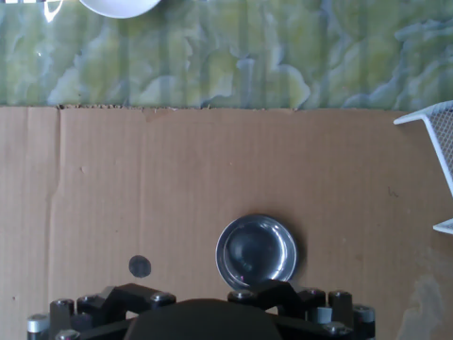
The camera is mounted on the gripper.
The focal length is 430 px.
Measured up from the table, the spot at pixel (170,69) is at 0 mm.
